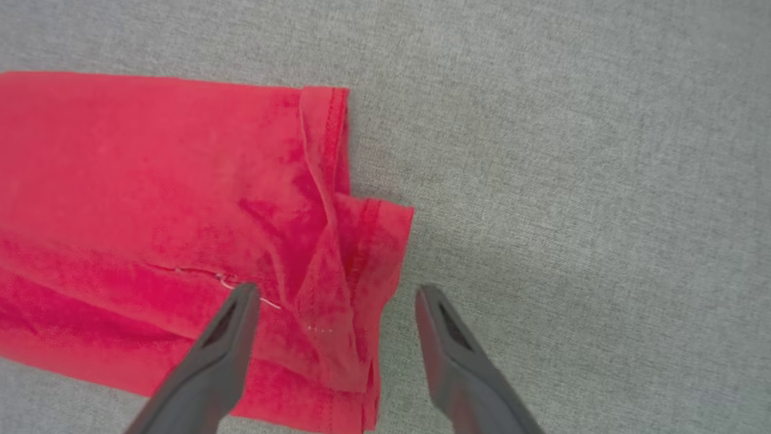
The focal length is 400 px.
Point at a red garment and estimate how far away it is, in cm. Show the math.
Location: (56, 207)
Opposite edges: (91, 380), (120, 76)
Span in the image = √((120 - 91)² + (380 - 76)²) = 305 px
Actual span ≈ 13.3 cm
Distance from the camera = focal length × actual span / span in the image = 400 × 13.3 / 305 = 17.4 cm
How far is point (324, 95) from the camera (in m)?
0.16
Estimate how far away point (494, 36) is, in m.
0.18
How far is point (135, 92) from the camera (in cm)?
16.6
